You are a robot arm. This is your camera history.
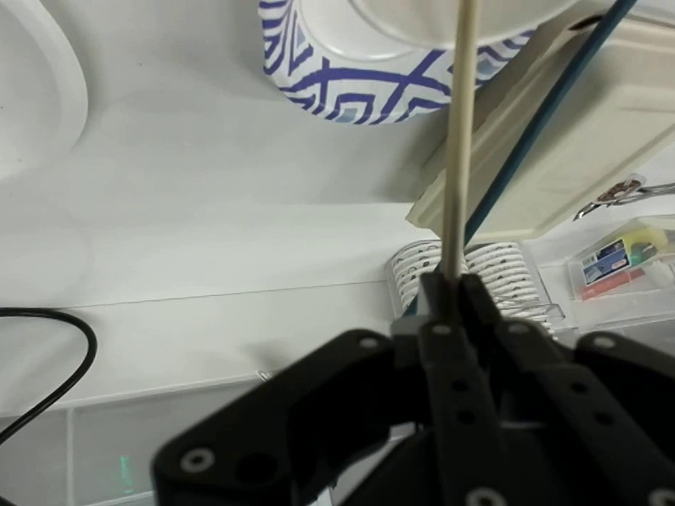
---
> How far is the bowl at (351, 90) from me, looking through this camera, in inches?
12.2
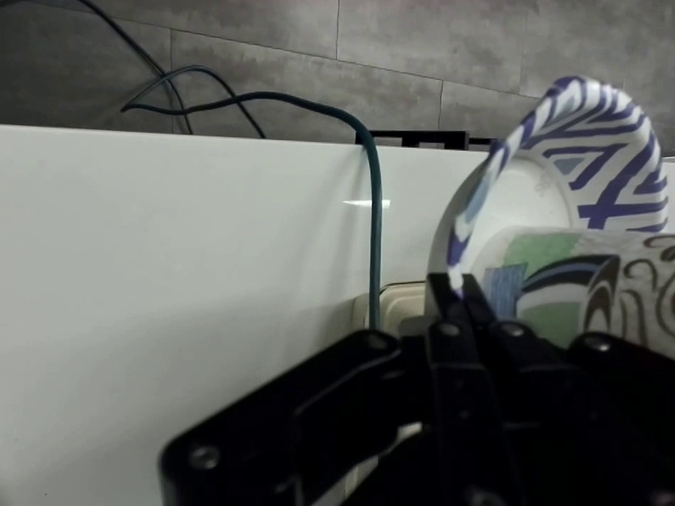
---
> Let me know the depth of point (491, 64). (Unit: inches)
69.0
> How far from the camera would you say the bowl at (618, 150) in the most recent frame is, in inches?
7.7
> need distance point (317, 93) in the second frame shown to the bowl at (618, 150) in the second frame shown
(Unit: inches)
48.2
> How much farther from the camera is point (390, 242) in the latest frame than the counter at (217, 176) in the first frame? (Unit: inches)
2.6
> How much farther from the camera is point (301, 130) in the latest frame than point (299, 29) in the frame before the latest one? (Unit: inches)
42.3
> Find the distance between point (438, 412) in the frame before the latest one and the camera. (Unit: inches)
3.5
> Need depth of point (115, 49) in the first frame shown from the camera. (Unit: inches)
10.9
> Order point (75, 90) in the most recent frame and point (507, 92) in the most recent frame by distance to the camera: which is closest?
point (75, 90) in the most recent frame
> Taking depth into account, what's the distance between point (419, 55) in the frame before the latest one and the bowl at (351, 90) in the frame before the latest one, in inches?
1.9
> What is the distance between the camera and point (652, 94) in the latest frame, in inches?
100.9
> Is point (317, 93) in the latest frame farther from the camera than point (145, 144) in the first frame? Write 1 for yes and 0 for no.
1
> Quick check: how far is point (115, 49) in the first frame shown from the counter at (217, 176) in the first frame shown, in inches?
5.3
